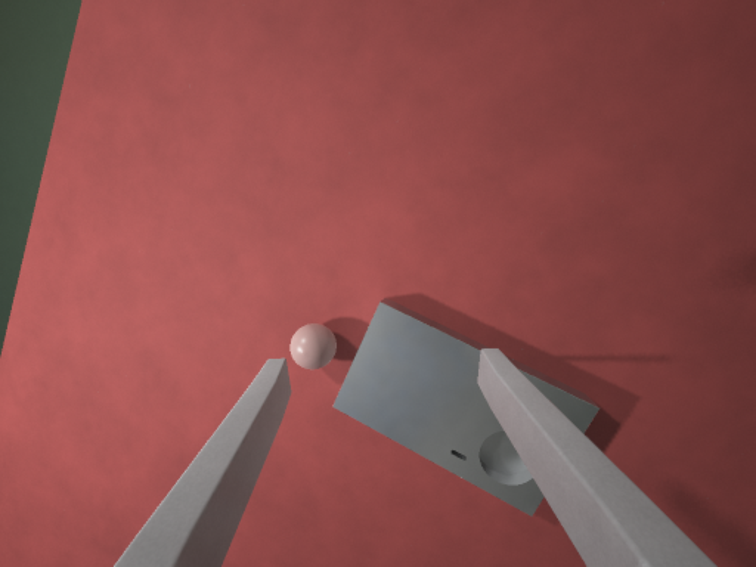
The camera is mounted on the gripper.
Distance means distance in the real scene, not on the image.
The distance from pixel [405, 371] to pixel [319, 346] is 7.9 cm.
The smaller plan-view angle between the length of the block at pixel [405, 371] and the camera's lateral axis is 24°.
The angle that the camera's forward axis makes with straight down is 13°.
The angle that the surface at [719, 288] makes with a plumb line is 90°.
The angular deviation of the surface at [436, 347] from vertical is 90°.
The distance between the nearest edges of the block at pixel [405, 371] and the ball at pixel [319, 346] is 1.9 cm.
